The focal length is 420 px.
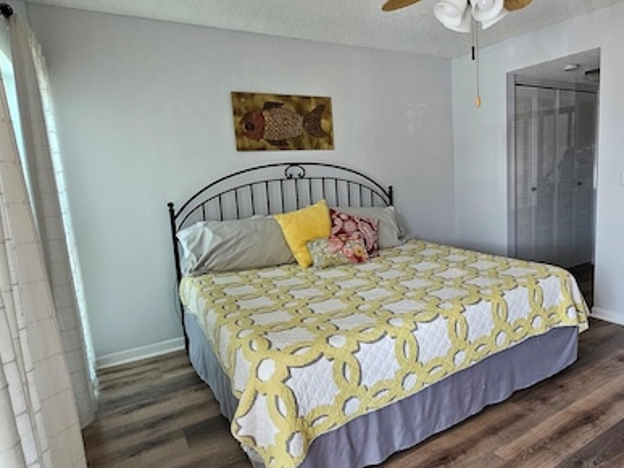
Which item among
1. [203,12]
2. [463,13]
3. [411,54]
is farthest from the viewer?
[411,54]

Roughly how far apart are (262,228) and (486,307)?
1.77m

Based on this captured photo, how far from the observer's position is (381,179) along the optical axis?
4.05 metres

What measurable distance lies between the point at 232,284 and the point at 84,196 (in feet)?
4.20

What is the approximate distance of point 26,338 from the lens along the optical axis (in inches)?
48.8

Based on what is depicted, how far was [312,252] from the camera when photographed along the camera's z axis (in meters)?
3.10

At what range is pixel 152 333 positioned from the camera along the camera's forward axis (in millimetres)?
3458

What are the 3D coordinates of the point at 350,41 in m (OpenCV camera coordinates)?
(0.37, -1.70, 3.64)

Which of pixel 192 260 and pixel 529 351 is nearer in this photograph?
pixel 529 351

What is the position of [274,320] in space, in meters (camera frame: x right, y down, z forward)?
(-0.15, 0.40, 2.05)

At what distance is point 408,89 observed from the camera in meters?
4.06

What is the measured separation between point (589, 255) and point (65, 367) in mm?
5118

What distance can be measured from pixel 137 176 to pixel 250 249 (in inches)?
38.7

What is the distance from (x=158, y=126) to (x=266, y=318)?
1.92 metres

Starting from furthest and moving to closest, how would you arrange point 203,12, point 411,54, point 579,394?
point 411,54 > point 203,12 > point 579,394

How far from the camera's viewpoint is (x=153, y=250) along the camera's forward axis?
3.42 m

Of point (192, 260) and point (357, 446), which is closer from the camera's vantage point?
point (357, 446)

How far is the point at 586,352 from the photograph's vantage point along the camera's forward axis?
2.58 meters

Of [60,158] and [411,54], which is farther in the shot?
[411,54]

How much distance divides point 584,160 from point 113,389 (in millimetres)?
4845

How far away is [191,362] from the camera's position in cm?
324

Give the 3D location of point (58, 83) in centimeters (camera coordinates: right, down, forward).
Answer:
(-159, -99, 311)

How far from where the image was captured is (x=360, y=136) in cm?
391
